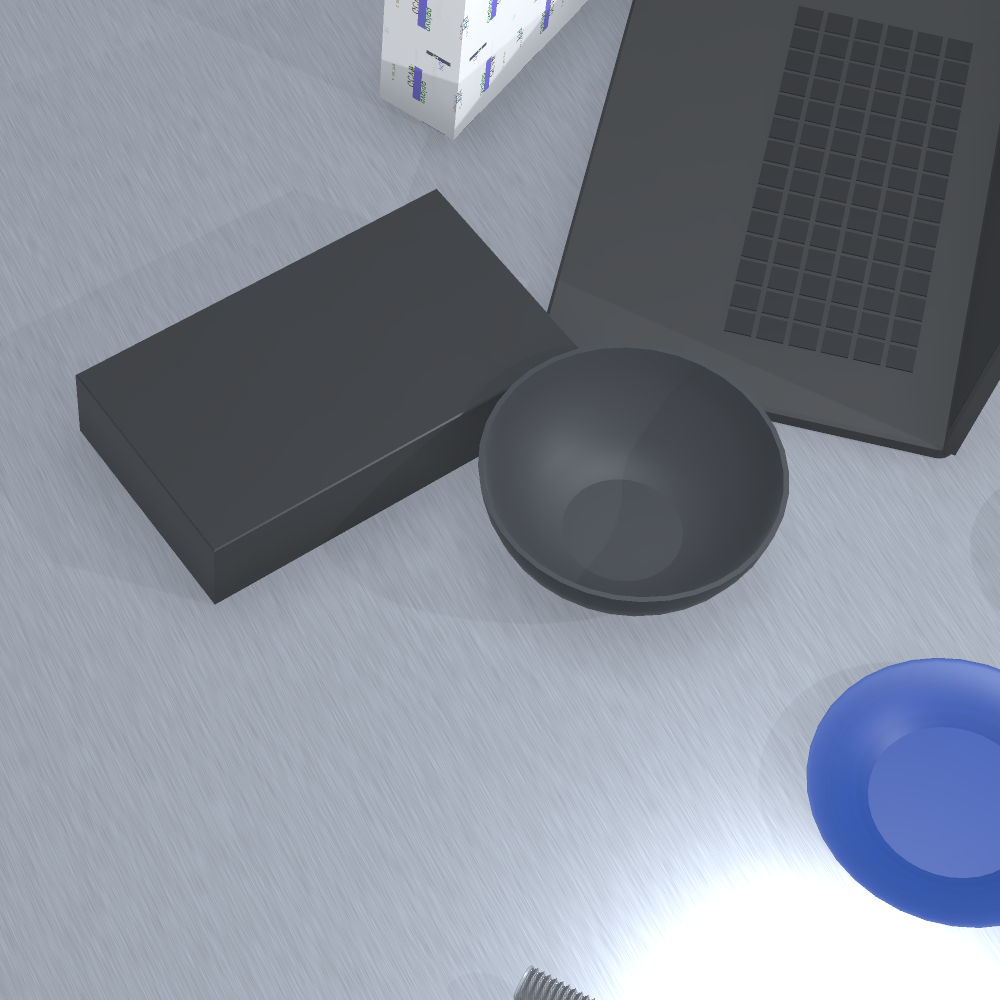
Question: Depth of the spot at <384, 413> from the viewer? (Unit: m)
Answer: 1.62 m.

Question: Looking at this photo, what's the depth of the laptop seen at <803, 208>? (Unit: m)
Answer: 1.77 m.

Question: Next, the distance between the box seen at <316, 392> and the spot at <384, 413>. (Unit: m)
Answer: 0.04 m.

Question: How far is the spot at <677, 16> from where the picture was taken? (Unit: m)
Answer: 1.85 m.

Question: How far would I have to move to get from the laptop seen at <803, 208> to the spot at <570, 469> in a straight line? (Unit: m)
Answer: 0.24 m.

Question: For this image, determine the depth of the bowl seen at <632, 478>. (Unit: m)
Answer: 1.66 m.

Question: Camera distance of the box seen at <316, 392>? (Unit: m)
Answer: 1.62 m.

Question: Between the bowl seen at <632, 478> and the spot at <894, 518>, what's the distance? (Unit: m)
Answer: 0.15 m.

